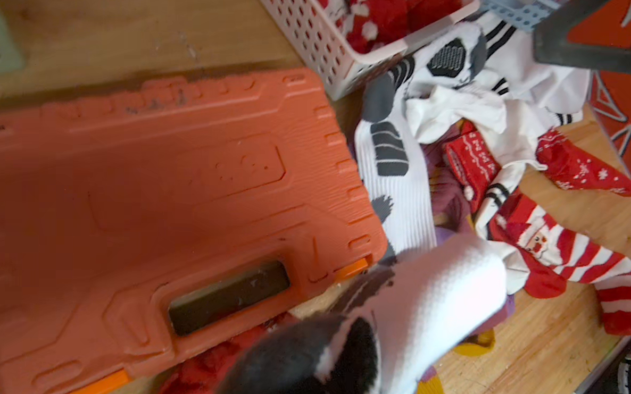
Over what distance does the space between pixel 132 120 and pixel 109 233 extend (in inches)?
3.15

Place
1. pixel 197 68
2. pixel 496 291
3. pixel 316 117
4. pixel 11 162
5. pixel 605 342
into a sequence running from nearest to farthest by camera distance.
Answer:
pixel 496 291 → pixel 11 162 → pixel 316 117 → pixel 197 68 → pixel 605 342

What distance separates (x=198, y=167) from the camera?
29.1 cm

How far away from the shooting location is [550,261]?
1.256 feet

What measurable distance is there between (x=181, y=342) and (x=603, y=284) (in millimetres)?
484

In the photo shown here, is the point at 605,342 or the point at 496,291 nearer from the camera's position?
the point at 496,291

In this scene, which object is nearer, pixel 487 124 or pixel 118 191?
pixel 118 191

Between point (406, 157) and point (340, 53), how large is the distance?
115 mm

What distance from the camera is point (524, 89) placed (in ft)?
1.477

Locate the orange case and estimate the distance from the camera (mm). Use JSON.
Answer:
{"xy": [161, 206], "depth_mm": 276}

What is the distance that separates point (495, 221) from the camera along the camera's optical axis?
0.398 meters

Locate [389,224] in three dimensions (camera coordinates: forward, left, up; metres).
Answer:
(0.347, -0.075, -0.026)

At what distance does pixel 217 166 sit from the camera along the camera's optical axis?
295mm

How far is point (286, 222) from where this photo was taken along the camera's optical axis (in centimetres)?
29.4

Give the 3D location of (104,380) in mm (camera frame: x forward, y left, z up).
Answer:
(240, 127, -106)

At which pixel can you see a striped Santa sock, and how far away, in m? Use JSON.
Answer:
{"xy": [564, 254], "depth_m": 0.381}

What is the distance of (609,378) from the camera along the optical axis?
1.273 feet

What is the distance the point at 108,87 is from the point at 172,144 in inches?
4.33

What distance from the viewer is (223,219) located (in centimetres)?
28.3
